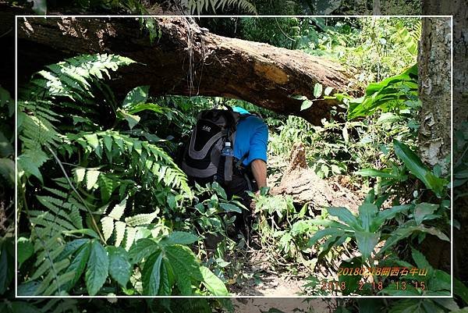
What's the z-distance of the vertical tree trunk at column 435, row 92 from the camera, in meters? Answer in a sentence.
The distance between the lens and the vertical tree trunk at column 435, row 92 is 4.322 meters.
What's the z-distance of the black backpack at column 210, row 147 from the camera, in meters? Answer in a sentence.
The distance between the lens and the black backpack at column 210, row 147 is 4.414 meters.
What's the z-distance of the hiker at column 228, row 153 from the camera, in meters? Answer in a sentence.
The distance between the lens and the hiker at column 228, row 153 is 4.304 meters.
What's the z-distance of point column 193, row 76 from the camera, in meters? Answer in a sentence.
The distance between the lens and point column 193, row 76 is 5.408 meters.
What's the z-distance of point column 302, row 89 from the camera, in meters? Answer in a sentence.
The distance between the lens and point column 302, row 89 is 5.911 meters.
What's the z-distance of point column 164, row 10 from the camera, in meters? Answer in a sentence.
The distance between the lens and point column 164, row 10 is 5.252 meters.
